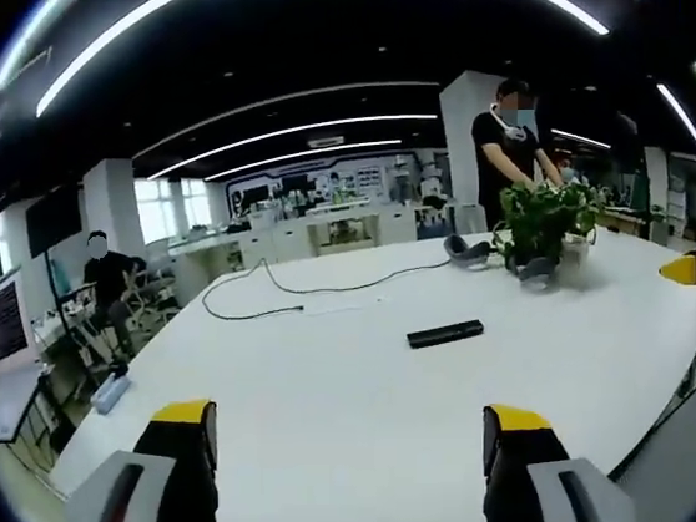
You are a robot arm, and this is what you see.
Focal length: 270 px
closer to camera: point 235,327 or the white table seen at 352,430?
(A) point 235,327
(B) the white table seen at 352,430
(B)
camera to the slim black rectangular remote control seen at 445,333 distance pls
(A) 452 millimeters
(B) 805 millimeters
(A)
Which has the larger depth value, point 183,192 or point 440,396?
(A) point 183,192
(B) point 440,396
(A)
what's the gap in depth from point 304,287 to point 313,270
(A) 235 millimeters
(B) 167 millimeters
(B)
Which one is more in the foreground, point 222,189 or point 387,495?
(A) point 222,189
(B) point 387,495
(B)
